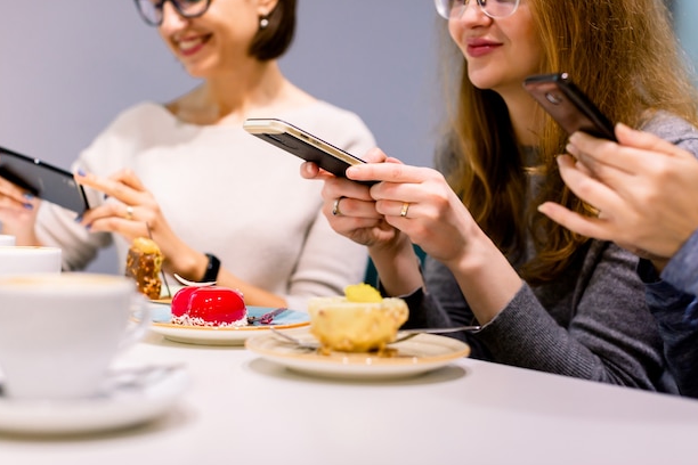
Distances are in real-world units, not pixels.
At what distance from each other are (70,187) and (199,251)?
550mm

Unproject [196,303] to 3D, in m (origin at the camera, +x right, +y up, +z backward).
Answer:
(-0.19, -0.09, -1.01)

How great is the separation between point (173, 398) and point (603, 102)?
3.27ft

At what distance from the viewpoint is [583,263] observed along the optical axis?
1322mm

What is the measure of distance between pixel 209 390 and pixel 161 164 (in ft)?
5.22

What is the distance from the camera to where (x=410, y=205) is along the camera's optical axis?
1.09m

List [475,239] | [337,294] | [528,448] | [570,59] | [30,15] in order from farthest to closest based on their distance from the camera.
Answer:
[30,15] → [337,294] → [570,59] → [475,239] → [528,448]

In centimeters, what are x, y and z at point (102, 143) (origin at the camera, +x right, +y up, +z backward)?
(-72, 26, -235)

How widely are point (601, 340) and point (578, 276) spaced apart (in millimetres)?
195

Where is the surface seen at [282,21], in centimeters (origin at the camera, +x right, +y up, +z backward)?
(-18, 58, -221)

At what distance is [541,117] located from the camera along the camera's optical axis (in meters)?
1.45

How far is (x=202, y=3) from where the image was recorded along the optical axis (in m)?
2.09

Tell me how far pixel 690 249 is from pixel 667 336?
0.26 m

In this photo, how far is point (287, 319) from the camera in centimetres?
108

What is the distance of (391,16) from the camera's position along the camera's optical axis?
3138 millimetres

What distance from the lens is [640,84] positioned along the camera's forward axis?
1.37 meters

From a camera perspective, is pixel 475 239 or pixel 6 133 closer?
pixel 475 239

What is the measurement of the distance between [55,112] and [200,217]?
96cm

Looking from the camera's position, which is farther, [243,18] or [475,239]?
[243,18]

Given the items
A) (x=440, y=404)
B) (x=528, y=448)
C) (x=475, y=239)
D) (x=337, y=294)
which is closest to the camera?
(x=528, y=448)

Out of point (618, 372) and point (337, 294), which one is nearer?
point (618, 372)

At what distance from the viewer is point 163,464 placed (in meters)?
0.53

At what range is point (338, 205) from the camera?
3.96 ft
